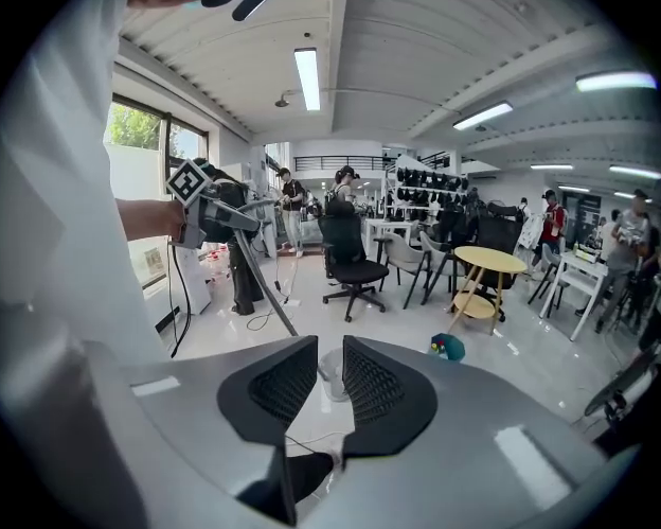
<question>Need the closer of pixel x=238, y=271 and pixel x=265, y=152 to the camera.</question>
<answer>Pixel x=238, y=271</answer>
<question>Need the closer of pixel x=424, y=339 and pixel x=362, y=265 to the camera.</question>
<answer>Pixel x=424, y=339</answer>
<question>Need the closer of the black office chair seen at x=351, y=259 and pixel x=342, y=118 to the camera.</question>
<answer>The black office chair seen at x=351, y=259</answer>
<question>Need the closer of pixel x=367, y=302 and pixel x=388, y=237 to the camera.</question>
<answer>Pixel x=388, y=237</answer>
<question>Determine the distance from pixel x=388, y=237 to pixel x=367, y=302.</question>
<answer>0.74 m</answer>
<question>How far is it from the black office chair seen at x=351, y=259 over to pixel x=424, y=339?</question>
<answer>1.10 m</answer>
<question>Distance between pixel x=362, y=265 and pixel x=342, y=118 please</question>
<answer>3.08 m</answer>
